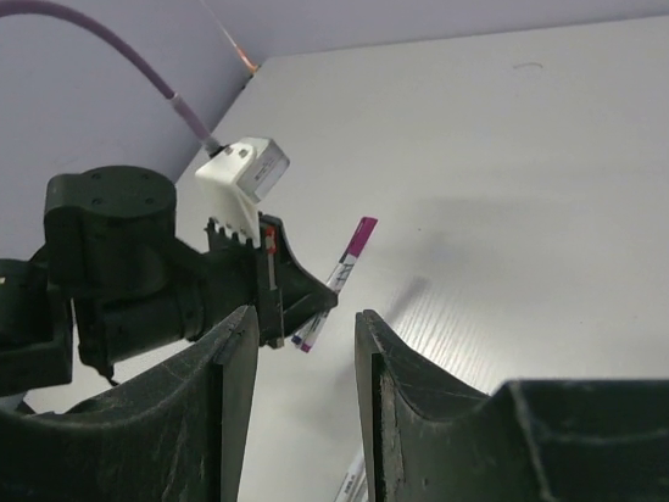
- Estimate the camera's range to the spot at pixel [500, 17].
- 62.6 centimeters
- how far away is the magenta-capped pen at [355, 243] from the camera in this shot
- 51.7 centimeters
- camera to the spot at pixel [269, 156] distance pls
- 32.9 centimeters
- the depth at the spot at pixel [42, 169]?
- 67.8 centimeters
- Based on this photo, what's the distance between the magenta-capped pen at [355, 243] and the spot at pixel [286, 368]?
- 15.0 centimeters
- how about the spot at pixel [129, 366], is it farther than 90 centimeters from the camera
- nope
